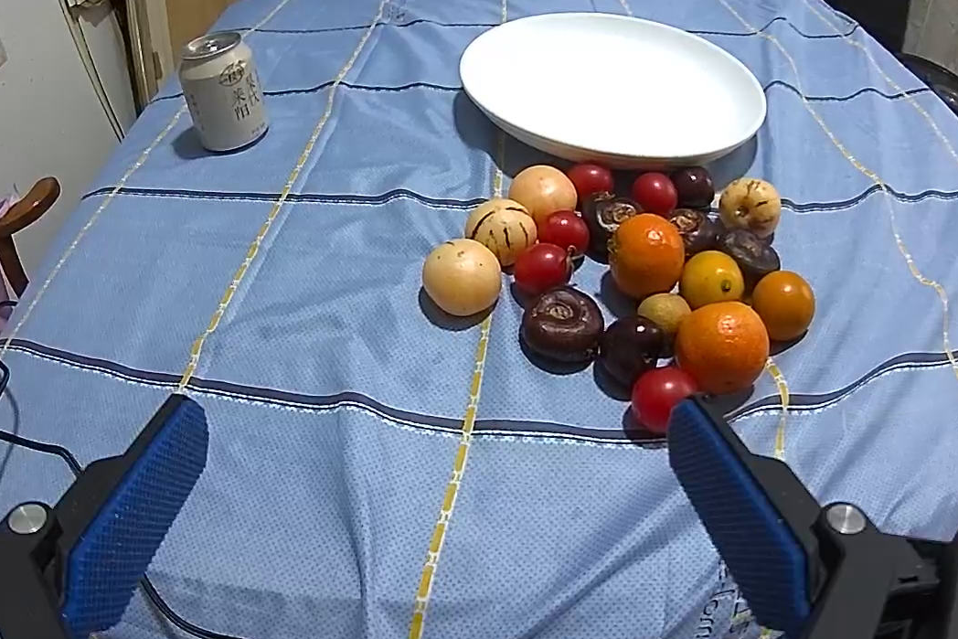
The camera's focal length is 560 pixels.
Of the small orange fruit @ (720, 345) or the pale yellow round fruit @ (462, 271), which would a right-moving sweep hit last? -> The small orange fruit
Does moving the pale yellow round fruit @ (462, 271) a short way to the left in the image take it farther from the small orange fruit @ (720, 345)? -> Yes
